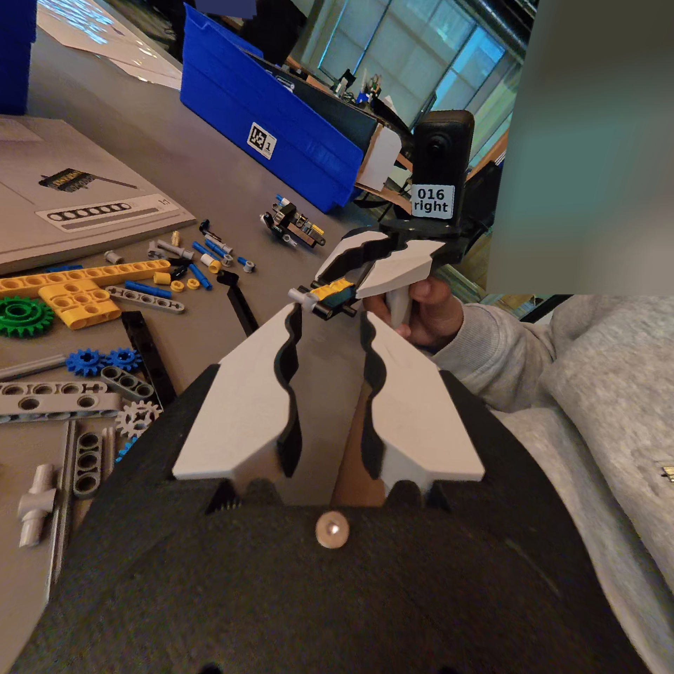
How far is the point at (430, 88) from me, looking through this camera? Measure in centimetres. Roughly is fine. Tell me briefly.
From the lens, the point at (430, 88) is about 486 cm away.
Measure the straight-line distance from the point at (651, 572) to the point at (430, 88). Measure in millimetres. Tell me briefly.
As the crow flies, the point at (651, 572) to the point at (430, 88) is 6623 mm.
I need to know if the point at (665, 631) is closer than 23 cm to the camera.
yes
